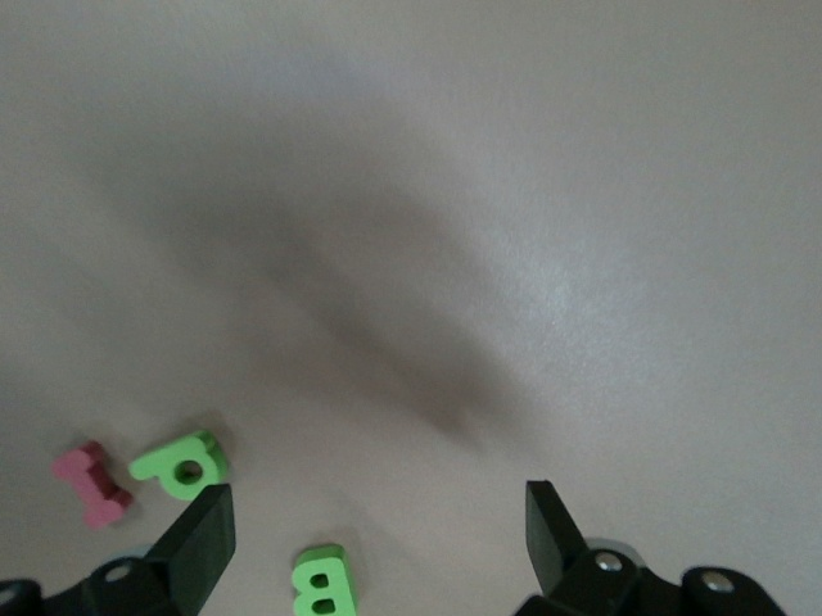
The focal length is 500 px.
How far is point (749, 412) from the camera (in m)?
0.192
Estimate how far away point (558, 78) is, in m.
0.174
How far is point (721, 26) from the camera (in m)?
0.170
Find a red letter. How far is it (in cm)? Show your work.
Position in the image: (91, 485)
Edges: (71, 449), (116, 520)
Size in pixels = sqrt((116 - 71)^2 + (520 - 449)^2) = 84 px
Actual size: about 3.3 cm
Distance = focal length * actual size / size in pixels = 500 * 3.3 / 84 = 19.6 cm
